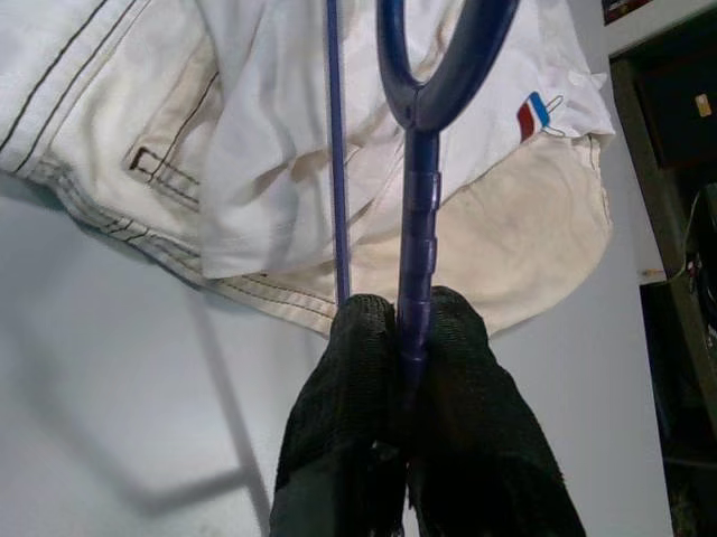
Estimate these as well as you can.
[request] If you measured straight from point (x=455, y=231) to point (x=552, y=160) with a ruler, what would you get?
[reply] 16.1 cm
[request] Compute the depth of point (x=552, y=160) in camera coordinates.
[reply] 37.5 cm
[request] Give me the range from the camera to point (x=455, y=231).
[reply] 27.1 cm
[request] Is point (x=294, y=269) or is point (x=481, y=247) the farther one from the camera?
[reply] point (x=481, y=247)
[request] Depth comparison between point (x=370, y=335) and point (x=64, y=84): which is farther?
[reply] point (x=64, y=84)
